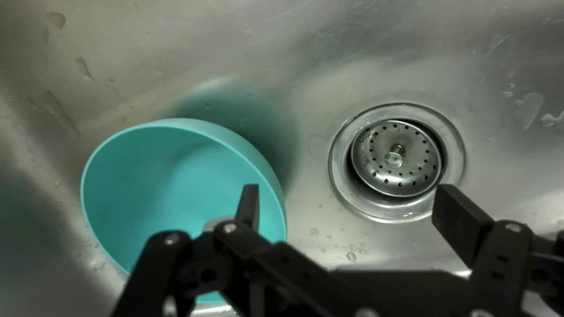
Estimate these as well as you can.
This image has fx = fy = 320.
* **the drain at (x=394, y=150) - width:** 77 millimetres.
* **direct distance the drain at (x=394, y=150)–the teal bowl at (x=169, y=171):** 213 millimetres.
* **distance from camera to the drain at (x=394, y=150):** 294 millimetres.
